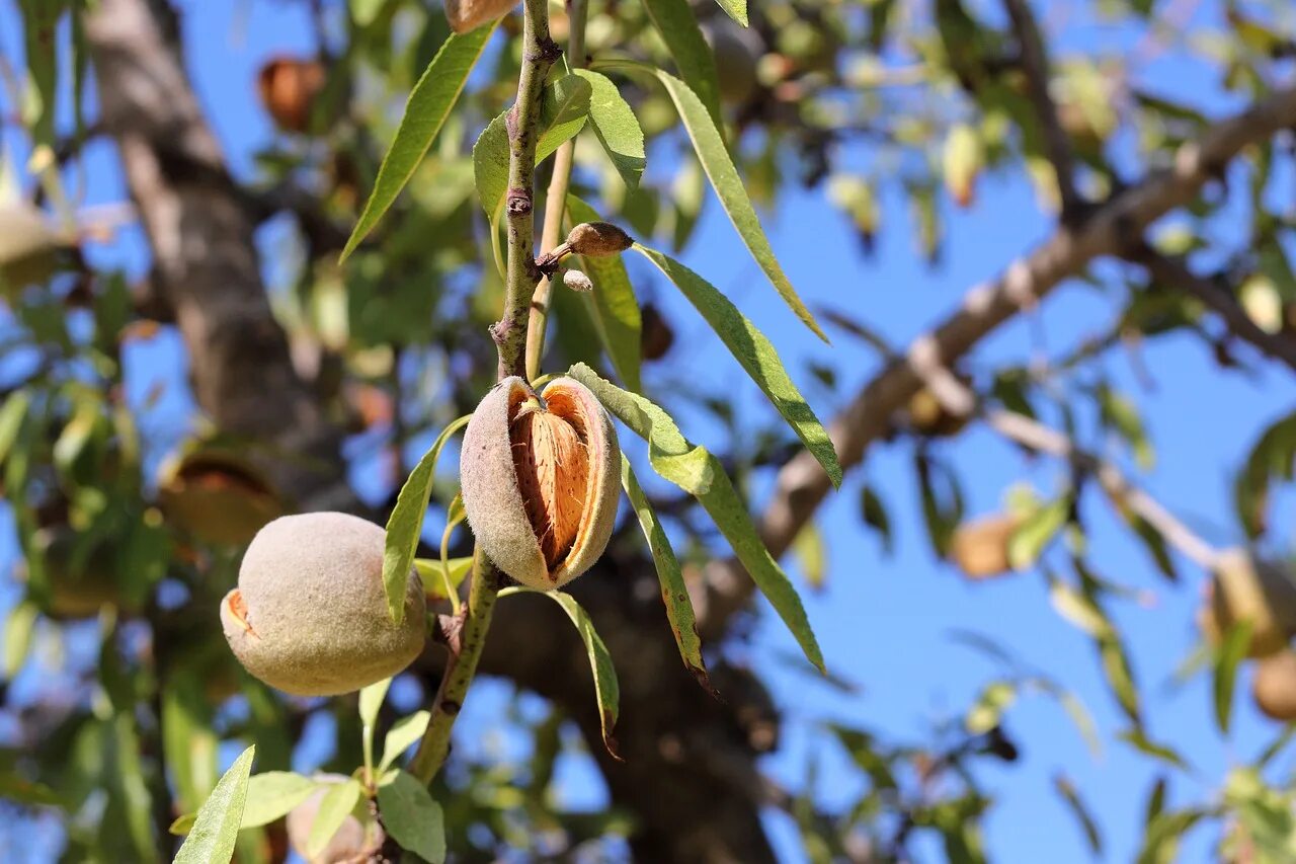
Measured end to end, the green leaf at pixel (711, 498) is approximately 7 centimeters.
The unripe almond at pixel (542, 480) measures 3 centimeters across.
